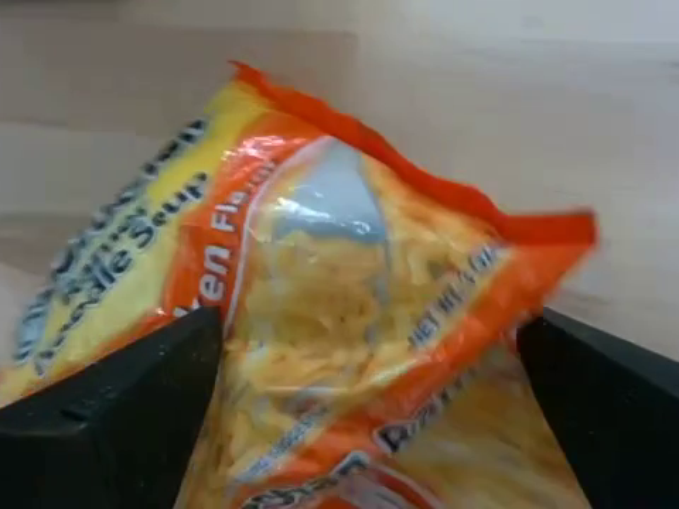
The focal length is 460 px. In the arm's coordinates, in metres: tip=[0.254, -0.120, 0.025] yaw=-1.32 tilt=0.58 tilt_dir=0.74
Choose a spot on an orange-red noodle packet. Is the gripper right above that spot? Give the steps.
Orange-red noodle packet: at (310, 269)
Where the gripper would land: (383, 335)
Error right in the image ≈ -0.013 m
Error up in the image ≈ 0.015 m
Image right, in the arm's axes = (cos(yaw), sin(yaw)) = (cos(-1.32), sin(-1.32)) = (0.248, -0.969)
Image up, in the arm's axes = (-sin(yaw), cos(yaw)) = (0.969, 0.248)
Move = error right × image right + error up × image up = -0.013 × (0.248, -0.969) + 0.015 × (0.969, 0.248) = (0.011, 0.016) m
Target = tip + move = (0.254, -0.120) + (0.011, 0.016) = (0.265, -0.104) m
Distance to move = √(0.011² + 0.016²) = 0.019 m
Lined up (within 0.02 m)? 0.019 < 0.02, so yes
